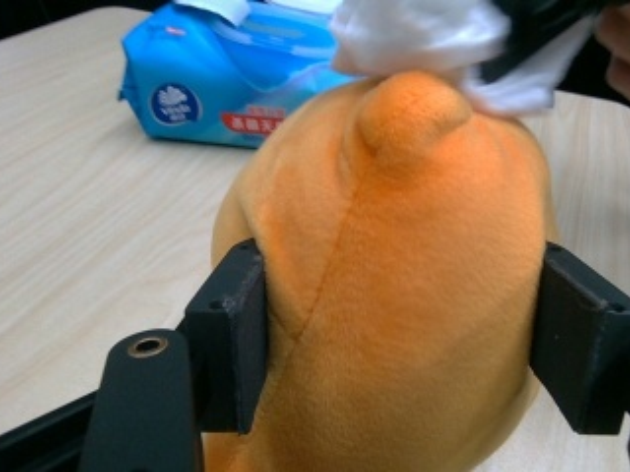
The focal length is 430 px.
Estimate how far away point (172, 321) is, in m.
0.195
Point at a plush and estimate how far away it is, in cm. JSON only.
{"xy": [388, 195], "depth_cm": 7.5}
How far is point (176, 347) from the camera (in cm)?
6.4
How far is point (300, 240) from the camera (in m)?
0.081
